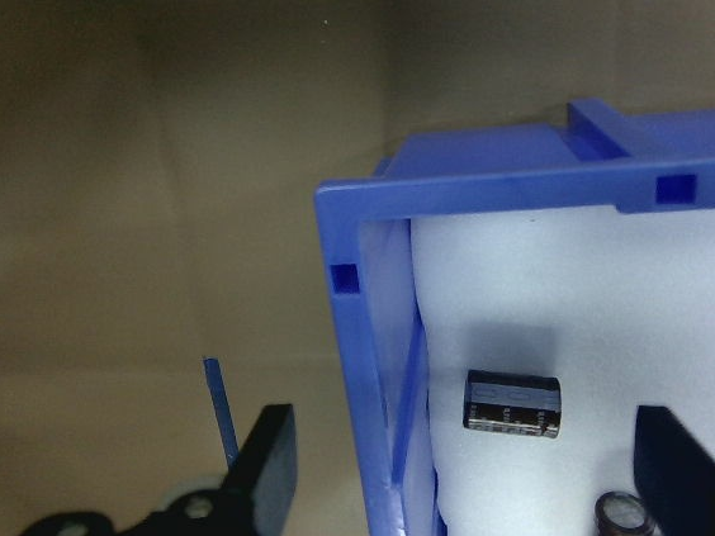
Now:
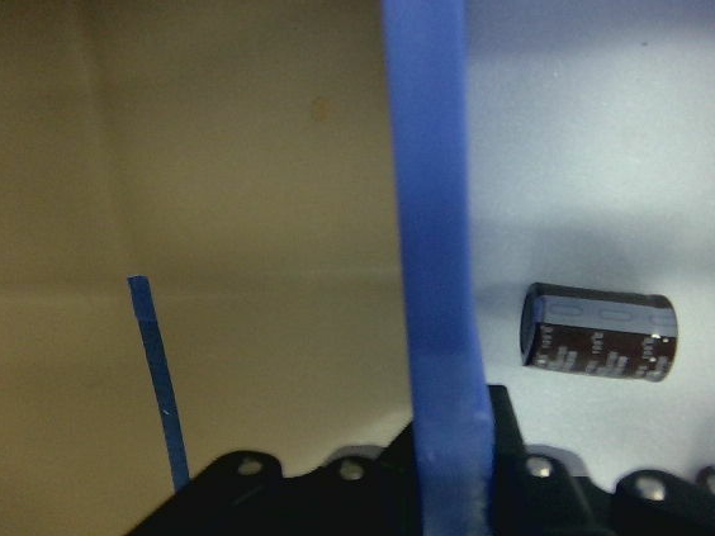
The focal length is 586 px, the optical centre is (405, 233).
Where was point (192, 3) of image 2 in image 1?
[249, 164]
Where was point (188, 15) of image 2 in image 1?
[246, 173]
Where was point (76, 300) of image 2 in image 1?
[162, 375]
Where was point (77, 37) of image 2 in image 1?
[163, 189]
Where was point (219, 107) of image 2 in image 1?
[271, 235]
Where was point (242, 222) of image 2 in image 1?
[289, 317]
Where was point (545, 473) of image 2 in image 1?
on the gripper
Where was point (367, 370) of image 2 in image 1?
hidden
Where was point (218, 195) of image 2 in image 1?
[270, 298]
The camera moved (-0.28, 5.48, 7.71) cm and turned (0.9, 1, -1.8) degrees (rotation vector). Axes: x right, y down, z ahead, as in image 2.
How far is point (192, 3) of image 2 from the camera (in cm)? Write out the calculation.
Same point in image 1: (249, 164)
Lens distortion: small
Without the rotation = (249, 164) rotated by (-0.9, -1, 1.8) degrees = (240, 168)
Shift in y = 168 - 3 = 165 px
Pixels from centre = 168 - 233 = -65 px
Depth = (focal length * move down - pixels from centre * move ahead) / shift = (586 * 5.48 - (-65) * 7.71) / 165 = (3211.28 - (-501.15)) / 165 = 3712.43 / 165 = 22.5 cm
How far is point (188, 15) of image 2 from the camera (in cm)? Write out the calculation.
Same point in image 1: (246, 173)
Lens distortion: small
Without the rotation = (246, 173) rotated by (-0.9, -1, 1.8) degrees = (237, 177)
Shift in y = 177 - 15 = 162 px
Pixels from centre = 177 - 233 = -56 px
Depth = (focal length * move down - pixels from centre * move ahead) / shift = (586 * 5.48 - (-56) * 7.71) / 162 = (3211.28 - (-431.76)) / 162 = 3643.04 / 162 = 22.5 cm
